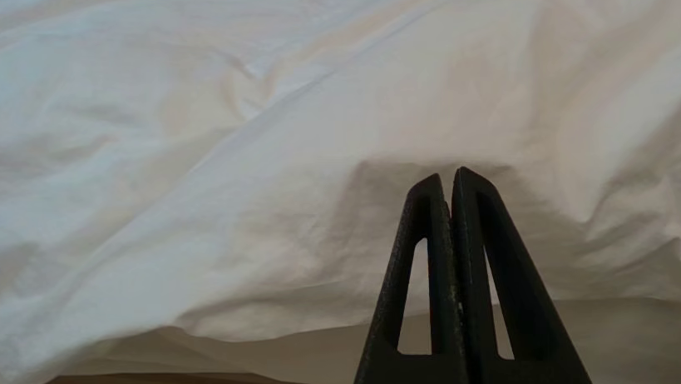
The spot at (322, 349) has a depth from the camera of 35.9cm.
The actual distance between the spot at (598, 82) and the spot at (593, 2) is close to 6.3cm.
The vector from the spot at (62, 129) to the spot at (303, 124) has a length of 21.9cm.
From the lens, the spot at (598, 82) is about 30.1cm away.
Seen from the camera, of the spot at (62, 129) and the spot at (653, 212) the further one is the spot at (62, 129).
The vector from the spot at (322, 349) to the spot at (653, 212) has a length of 22.7cm.
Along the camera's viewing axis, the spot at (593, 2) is 32.9cm out.
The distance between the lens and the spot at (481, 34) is 30.5cm.
